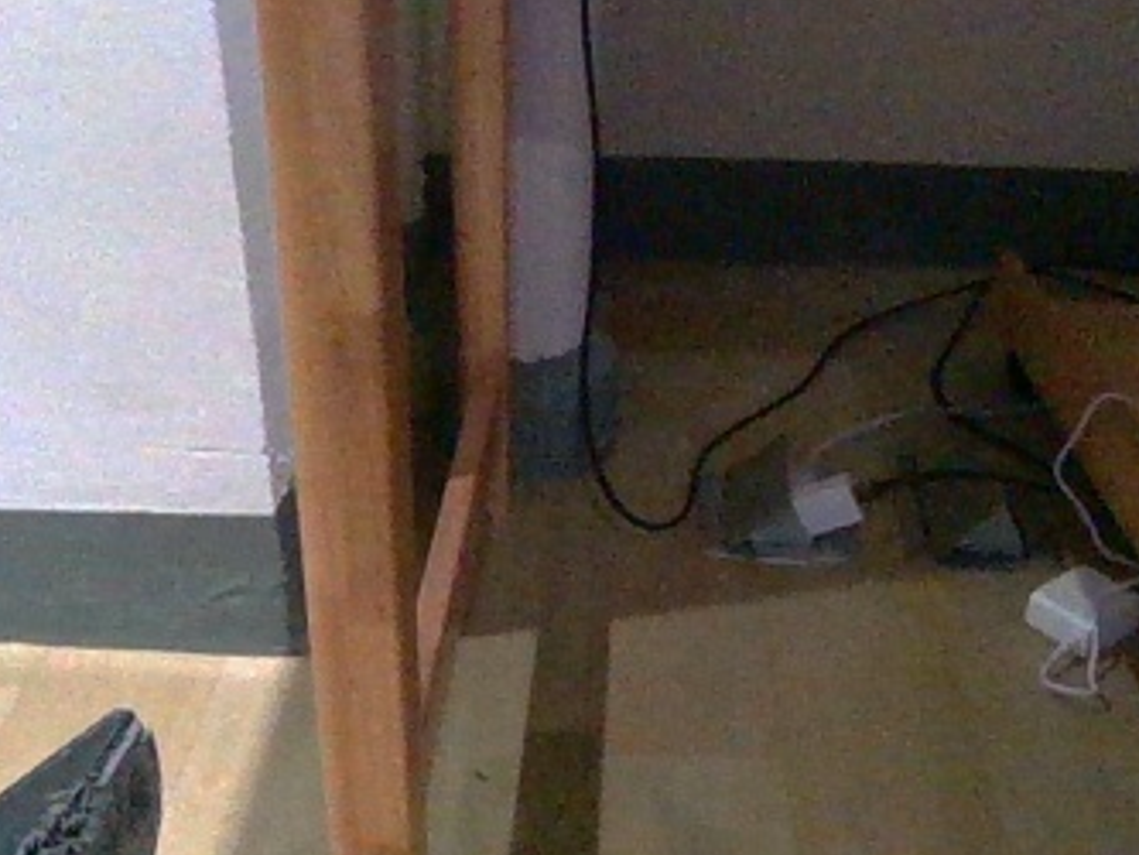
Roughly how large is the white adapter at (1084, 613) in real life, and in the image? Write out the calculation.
Real span ≈ 6.6 cm
Edges: (1039, 588), (1126, 636)
Span in pixels = sqrt((1126 - 1039)^2 + (636 - 588)^2) = 99 px
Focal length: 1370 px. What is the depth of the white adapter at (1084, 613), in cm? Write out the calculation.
Depth = focal length * real span / span in pixels = 1370 * 6.6 / 99 = 91.3 cm
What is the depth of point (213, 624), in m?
0.92
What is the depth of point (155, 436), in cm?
83.9
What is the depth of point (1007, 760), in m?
0.85
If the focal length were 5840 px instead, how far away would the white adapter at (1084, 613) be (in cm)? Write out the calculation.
Depth = focal length * real span / span in pixels = 5840 * 6.6 / 99 = 389.3 cm
